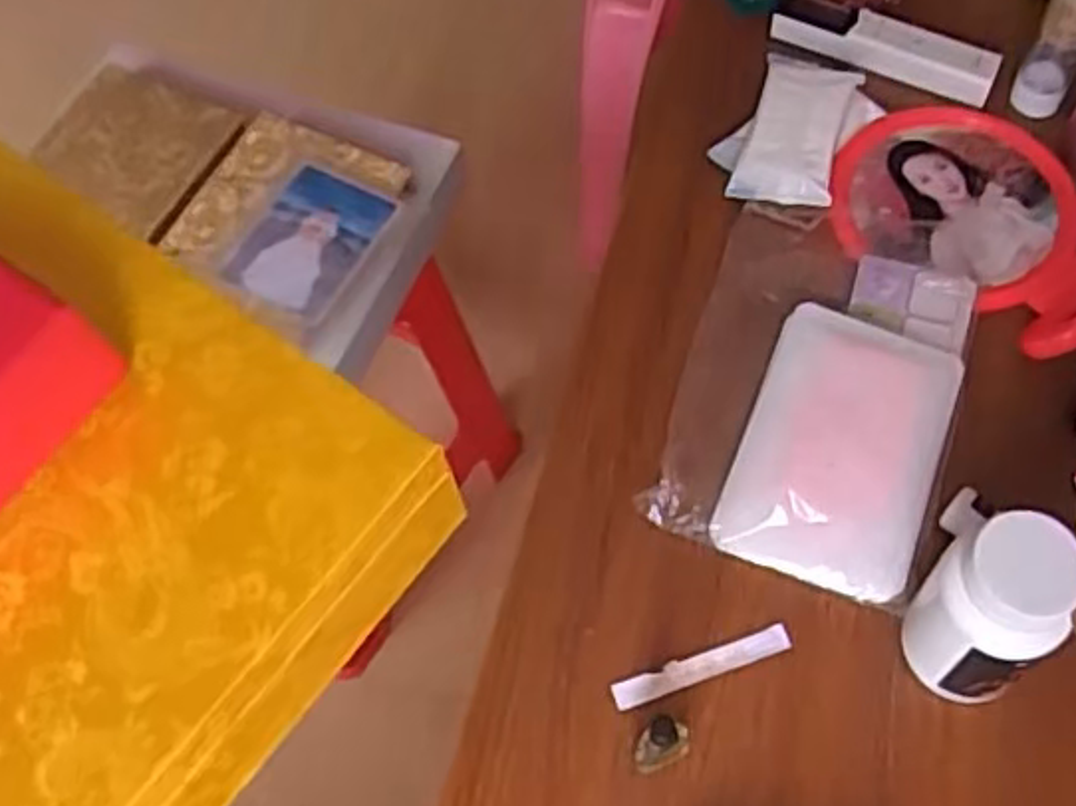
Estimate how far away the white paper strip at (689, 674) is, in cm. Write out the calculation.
Opposite edges: (612, 701), (788, 634)
Real size ≈ 9.2 cm
Apparent size = √((788 - 612)² + (701 - 634)²) = 188 px
Focal length ≈ 1150 px
Distance = focal length · real size / apparent size = 1150 · 9.2 / 188 = 56.3 cm
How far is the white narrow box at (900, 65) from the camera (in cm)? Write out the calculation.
Opposite edges: (776, 12), (994, 84)
Real size ≈ 14.9 cm
Apparent size = √((994 - 776)² + (84 - 12)²) = 230 px
Distance = focal length · real size / apparent size = 1150 · 14.9 / 230 = 74.5 cm
